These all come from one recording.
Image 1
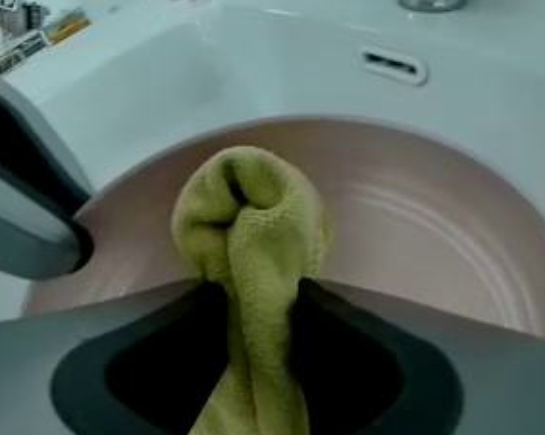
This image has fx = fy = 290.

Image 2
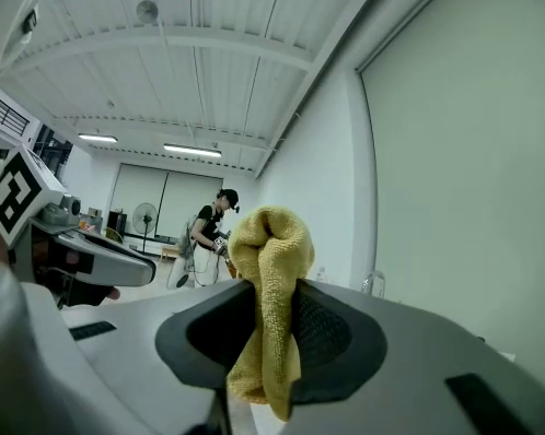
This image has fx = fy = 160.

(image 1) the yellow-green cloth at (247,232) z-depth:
3.5 inches
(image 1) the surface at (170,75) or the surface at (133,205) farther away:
the surface at (170,75)
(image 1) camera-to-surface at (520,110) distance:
4.6 inches
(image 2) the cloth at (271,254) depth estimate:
3.9 inches
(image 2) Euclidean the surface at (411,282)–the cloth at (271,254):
35.9 inches
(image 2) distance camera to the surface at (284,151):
104.2 inches
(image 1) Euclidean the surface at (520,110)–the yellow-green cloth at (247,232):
5.8 inches
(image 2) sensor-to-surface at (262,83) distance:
70.0 inches
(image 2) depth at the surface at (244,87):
72.8 inches
